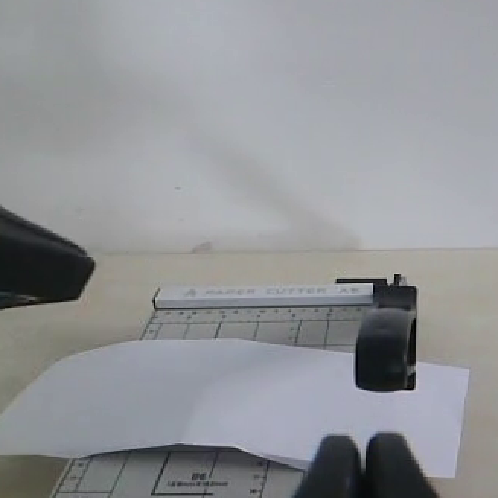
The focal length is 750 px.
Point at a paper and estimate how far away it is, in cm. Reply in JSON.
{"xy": [267, 401], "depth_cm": 46.5}
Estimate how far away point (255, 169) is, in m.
0.681
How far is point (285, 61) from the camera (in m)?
0.624
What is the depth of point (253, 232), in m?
0.715
